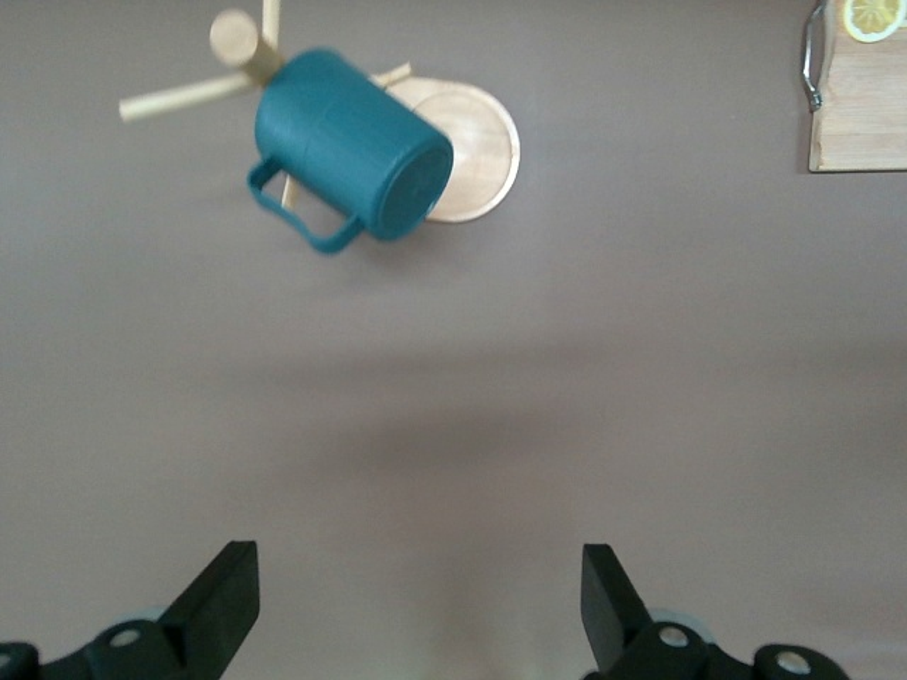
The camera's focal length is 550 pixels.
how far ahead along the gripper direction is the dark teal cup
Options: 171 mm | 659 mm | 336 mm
171 mm
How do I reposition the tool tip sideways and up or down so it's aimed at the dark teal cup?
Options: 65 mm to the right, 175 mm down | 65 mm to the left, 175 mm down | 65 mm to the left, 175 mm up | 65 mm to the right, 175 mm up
65 mm to the left, 175 mm up
